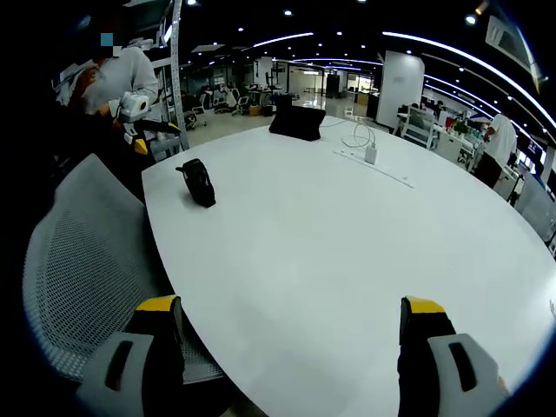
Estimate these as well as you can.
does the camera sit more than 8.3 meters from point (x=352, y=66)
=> No
